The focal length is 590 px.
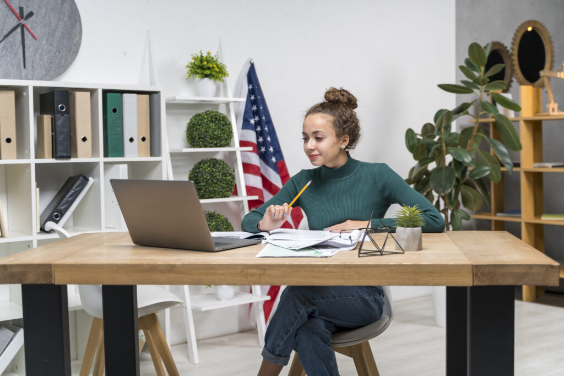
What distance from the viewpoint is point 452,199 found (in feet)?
12.5

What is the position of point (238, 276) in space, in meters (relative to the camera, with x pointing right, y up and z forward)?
(-0.10, -0.21, 1.39)

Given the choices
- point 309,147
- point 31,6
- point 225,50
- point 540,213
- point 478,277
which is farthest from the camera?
point 540,213

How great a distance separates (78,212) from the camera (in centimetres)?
297

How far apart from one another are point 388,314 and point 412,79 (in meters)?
2.78

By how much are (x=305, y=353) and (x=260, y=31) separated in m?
2.38

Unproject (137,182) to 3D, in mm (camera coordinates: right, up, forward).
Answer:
(-379, 14, 1559)

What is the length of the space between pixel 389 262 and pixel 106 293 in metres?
0.86

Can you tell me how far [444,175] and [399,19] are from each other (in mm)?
1309

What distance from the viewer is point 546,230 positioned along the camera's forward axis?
4535 mm

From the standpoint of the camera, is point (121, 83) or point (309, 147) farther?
point (121, 83)

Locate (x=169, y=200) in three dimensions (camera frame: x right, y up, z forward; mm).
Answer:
(-286, -31, 1507)

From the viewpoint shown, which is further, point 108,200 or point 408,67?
point 408,67

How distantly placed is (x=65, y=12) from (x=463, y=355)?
240 centimetres

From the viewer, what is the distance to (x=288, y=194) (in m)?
2.35

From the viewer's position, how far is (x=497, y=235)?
1815mm

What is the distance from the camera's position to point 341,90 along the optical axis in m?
2.30

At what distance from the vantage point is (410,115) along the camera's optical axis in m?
4.39

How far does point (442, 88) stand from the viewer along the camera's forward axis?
391 cm

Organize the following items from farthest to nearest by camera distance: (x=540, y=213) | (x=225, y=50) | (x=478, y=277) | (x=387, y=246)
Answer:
(x=540, y=213)
(x=225, y=50)
(x=387, y=246)
(x=478, y=277)

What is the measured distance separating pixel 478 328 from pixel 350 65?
114 inches

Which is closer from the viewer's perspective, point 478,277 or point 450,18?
point 478,277

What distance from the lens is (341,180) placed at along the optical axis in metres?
2.23
